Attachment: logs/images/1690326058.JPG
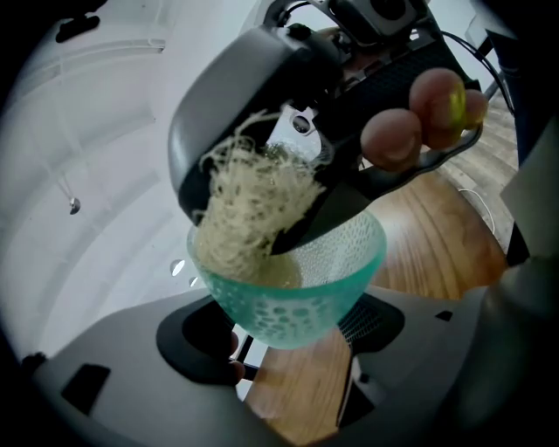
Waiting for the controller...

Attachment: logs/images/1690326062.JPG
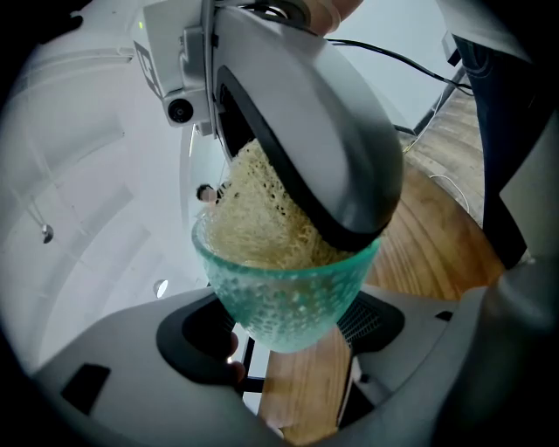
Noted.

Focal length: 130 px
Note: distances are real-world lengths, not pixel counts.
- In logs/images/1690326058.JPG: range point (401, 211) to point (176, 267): 408 cm
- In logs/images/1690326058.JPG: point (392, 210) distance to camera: 30 cm
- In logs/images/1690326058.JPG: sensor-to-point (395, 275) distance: 20 cm
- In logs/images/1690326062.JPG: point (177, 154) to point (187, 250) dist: 263 cm
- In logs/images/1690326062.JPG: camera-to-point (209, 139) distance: 287 cm
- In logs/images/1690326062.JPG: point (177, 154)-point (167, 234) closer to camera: point (177, 154)
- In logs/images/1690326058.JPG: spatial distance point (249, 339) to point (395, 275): 57 cm
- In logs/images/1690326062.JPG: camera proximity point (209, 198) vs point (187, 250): point (209, 198)
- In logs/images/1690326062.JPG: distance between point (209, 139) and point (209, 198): 236 cm
